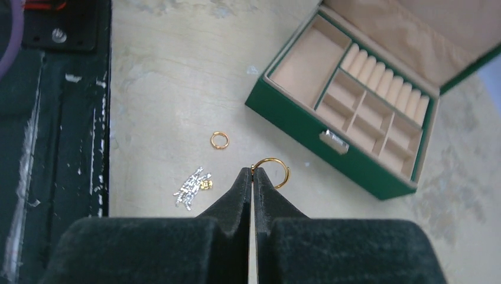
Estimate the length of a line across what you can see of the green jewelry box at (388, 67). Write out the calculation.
Actual size: about 22.8 cm
Edge pixels: (307, 18), (439, 99)
Apparent size = sqrt((439 - 307)^2 + (99 - 18)^2) = 155 px
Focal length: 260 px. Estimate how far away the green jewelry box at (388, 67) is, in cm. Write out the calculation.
Distance = focal length * actual size / apparent size = 260 * 22.8 / 155 = 38.2 cm
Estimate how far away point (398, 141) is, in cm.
33.9
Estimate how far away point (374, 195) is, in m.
0.347
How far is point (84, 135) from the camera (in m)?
0.263
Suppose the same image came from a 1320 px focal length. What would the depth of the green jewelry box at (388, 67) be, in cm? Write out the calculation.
Distance = focal length * actual size / apparent size = 1320 * 22.8 / 155 = 194.2 cm
